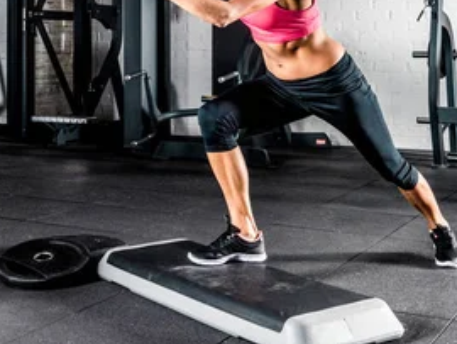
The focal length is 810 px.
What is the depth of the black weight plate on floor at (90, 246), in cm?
324.8
